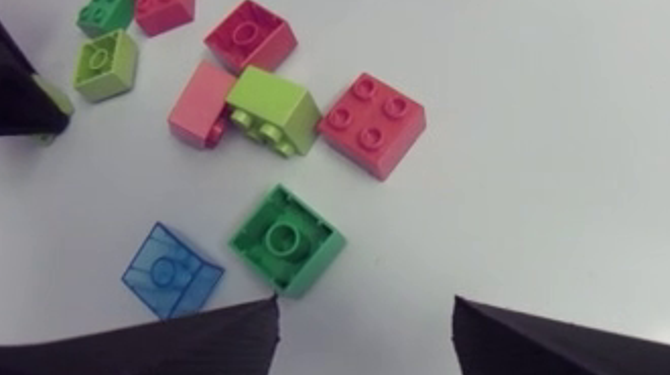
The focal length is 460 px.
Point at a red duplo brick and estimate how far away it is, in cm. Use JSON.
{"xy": [374, 122], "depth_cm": 18.2}
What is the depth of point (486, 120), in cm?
19.5
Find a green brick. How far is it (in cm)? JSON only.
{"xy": [289, 242], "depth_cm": 17.7}
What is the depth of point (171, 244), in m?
0.18
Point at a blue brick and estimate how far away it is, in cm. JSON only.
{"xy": [171, 276], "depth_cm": 17.3}
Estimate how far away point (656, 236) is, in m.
0.17
